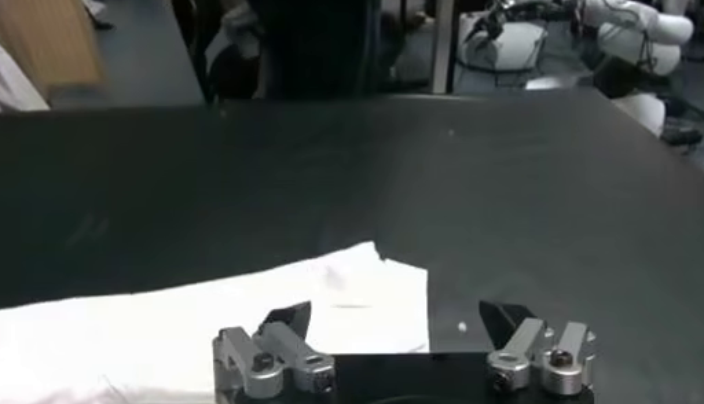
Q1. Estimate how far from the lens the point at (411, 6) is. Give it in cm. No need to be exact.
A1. It's about 361 cm away.

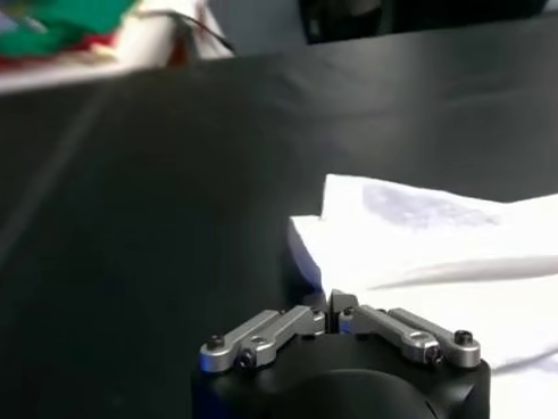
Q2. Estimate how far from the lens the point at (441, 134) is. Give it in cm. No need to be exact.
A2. It's about 34 cm away.

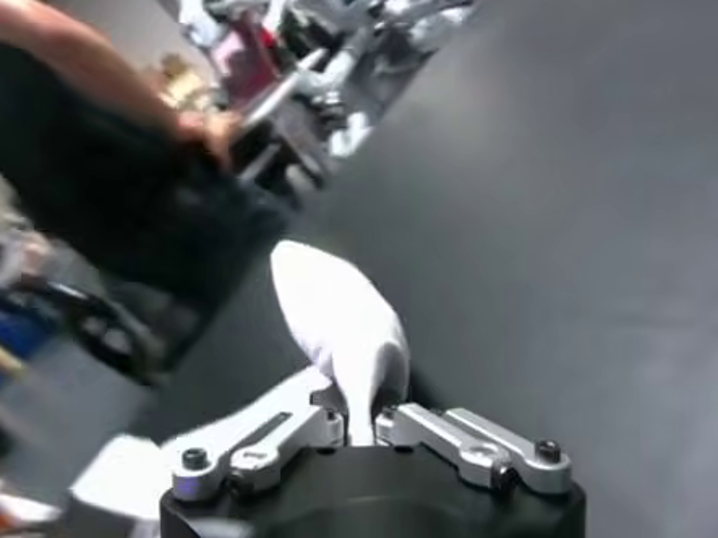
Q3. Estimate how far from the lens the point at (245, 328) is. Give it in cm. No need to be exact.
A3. It's about 48 cm away.

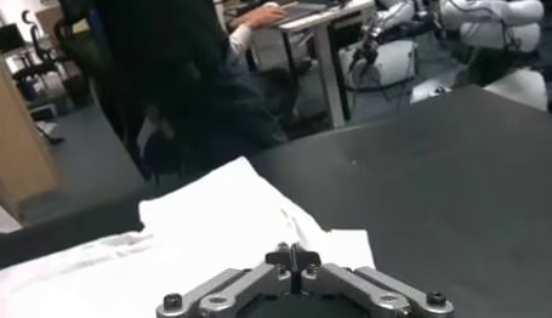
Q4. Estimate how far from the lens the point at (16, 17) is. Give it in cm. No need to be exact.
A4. It's about 524 cm away.

